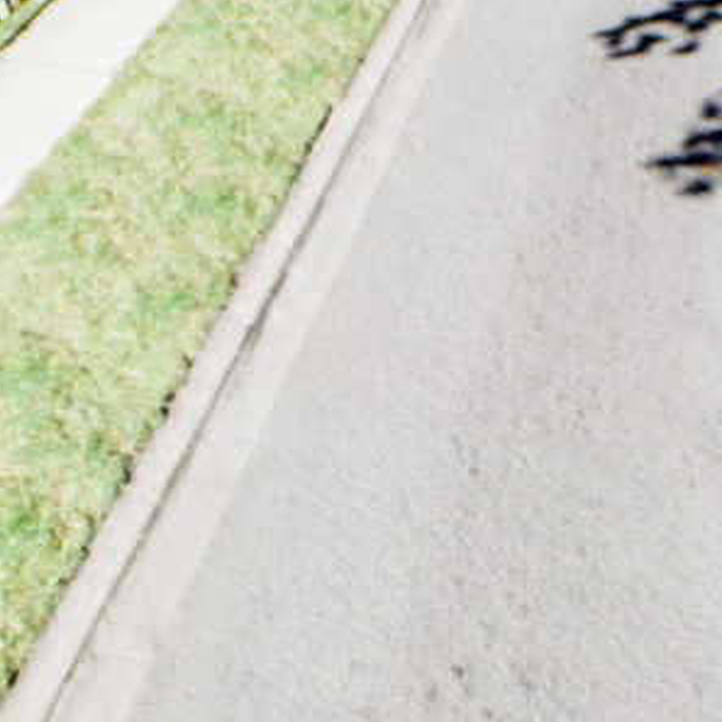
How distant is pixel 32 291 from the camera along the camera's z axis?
5355 millimetres

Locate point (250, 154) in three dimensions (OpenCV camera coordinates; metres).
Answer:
(-0.79, -1.47, 6.15)

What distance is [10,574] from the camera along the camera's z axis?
397 centimetres

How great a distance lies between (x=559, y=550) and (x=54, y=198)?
435cm

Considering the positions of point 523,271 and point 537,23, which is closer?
point 523,271

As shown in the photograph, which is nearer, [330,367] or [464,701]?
[464,701]

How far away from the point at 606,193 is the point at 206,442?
333 cm

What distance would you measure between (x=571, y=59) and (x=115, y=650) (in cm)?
583

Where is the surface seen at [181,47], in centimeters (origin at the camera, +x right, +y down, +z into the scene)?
(-148, -259, 724)

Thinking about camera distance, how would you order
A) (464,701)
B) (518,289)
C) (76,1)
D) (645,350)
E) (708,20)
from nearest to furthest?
(464,701) → (645,350) → (518,289) → (708,20) → (76,1)

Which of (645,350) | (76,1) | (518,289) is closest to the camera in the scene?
(645,350)

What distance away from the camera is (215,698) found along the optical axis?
3.54m

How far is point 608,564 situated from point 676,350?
1561mm

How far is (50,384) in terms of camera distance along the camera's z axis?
189 inches

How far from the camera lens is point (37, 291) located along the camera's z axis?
211 inches

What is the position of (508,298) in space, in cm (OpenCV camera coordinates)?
(97, -37, 508)

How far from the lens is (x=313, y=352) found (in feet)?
16.2

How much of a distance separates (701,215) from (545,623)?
3.27 metres

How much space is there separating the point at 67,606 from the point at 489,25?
19.8ft

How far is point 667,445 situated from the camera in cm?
421

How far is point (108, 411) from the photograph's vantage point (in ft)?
15.2

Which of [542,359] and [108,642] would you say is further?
[542,359]

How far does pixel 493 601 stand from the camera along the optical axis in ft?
12.2
